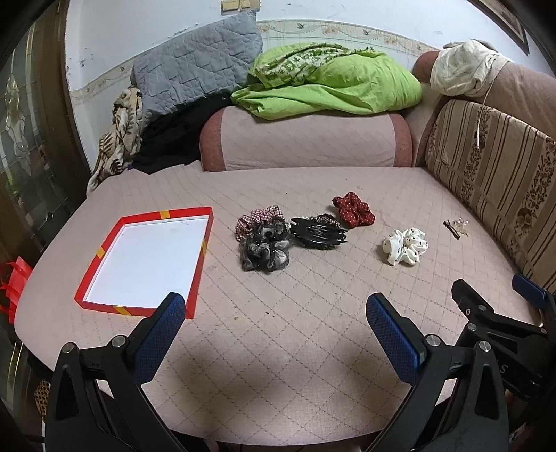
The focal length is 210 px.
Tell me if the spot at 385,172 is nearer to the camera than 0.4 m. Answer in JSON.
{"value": false}
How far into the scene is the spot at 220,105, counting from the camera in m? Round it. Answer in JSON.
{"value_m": 0.70}
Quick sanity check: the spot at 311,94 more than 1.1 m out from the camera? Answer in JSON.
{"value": false}
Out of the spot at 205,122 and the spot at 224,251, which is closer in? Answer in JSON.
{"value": "spot at 224,251"}
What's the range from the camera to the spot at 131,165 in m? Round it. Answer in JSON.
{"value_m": 0.76}
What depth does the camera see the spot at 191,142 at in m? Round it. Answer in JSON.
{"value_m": 0.73}
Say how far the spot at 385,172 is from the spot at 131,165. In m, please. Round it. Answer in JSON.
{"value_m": 1.03}
